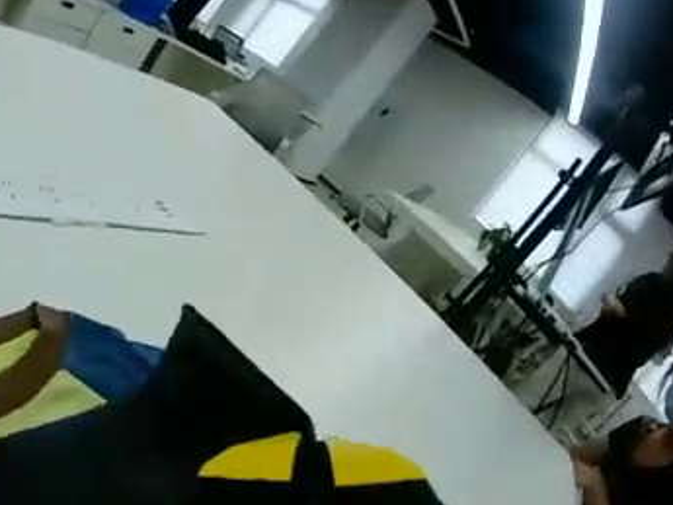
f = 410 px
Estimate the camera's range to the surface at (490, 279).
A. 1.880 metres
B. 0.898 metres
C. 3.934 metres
B
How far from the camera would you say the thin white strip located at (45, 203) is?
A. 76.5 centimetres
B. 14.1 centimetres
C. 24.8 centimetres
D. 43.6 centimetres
C
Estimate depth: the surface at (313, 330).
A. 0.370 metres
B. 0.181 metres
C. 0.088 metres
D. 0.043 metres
A
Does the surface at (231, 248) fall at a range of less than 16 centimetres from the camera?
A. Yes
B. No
B
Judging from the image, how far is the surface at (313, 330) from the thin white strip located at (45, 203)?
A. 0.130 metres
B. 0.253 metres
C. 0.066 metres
B
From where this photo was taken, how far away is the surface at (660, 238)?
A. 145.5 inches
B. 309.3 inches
A
